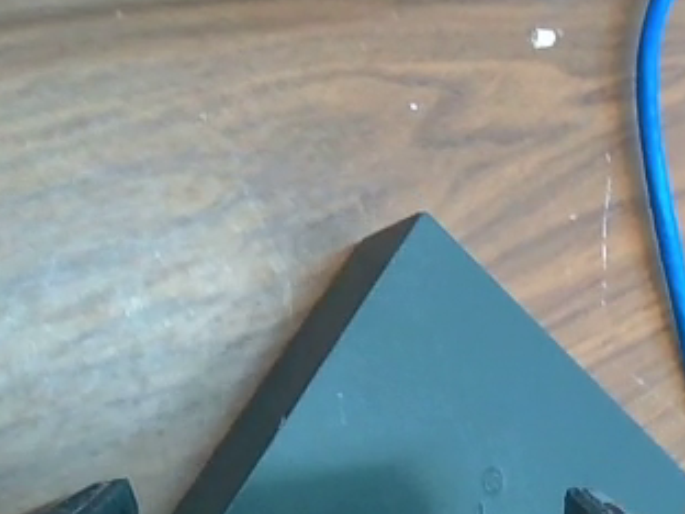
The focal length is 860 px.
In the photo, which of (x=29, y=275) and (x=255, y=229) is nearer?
(x=29, y=275)

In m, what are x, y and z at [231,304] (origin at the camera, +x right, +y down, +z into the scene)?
(-0.023, 0.010, 0.178)

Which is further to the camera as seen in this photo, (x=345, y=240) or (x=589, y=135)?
(x=589, y=135)

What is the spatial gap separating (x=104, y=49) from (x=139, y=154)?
2.2 cm

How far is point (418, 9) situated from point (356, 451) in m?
0.117

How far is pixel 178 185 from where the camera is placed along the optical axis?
0.584ft

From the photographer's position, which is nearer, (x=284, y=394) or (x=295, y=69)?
(x=284, y=394)

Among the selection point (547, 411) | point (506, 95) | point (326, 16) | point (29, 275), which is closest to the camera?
point (29, 275)

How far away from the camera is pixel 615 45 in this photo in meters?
0.256

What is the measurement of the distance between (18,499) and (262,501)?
0.142 ft

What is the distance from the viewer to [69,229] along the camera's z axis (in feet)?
0.542

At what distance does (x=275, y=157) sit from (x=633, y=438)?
103mm

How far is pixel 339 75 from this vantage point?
0.669 feet

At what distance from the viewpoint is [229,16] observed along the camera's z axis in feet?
0.634

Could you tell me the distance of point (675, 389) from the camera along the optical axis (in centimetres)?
23.8

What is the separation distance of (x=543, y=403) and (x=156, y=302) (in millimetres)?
83

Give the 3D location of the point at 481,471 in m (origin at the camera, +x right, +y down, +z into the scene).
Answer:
(0.028, 0.043, 0.169)

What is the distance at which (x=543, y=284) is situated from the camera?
0.221 m

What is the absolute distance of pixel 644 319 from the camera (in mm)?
237

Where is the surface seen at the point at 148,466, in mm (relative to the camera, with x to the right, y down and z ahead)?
(-37, 40, 161)

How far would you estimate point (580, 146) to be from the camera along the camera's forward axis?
0.786 ft

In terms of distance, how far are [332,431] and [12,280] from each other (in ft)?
0.209

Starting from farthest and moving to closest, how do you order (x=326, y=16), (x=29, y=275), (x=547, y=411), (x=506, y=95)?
1. (x=506, y=95)
2. (x=326, y=16)
3. (x=547, y=411)
4. (x=29, y=275)
